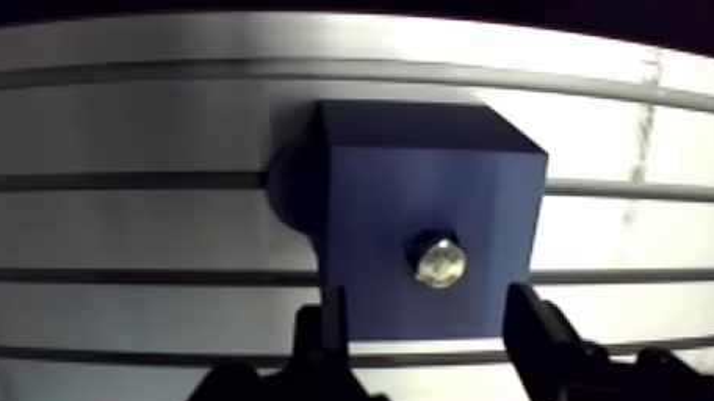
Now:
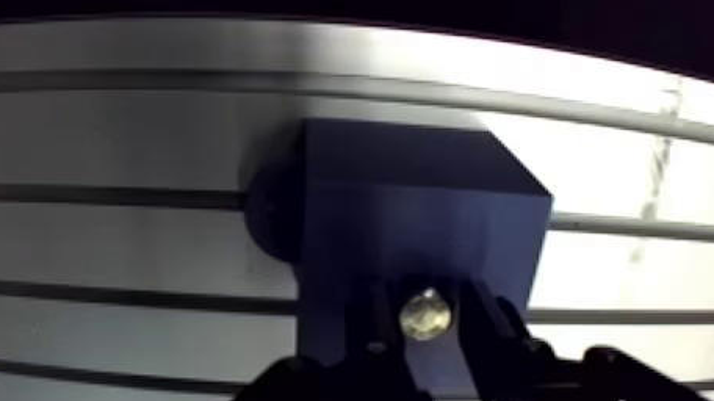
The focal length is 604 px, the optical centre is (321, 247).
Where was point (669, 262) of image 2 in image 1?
[660, 222]
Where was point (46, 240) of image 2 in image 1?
[76, 226]
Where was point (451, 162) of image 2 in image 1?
[456, 129]
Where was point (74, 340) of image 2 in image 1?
[104, 323]
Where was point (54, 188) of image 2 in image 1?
[83, 176]
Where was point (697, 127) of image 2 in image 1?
[678, 95]
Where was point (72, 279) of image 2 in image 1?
[102, 263]
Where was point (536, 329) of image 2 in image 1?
[539, 291]
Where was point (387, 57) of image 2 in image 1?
[388, 41]
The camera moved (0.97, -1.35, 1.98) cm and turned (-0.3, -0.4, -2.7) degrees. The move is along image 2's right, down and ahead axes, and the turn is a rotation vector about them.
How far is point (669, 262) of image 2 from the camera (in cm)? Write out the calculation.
Match in image 1: (660, 222)
Lens distortion: too large to triangulate
Depth by eye ≈ 26.3 cm
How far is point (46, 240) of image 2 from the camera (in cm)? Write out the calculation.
Match in image 1: (76, 226)
Lens distortion: too large to triangulate
Depth by eye ≈ 25.1 cm
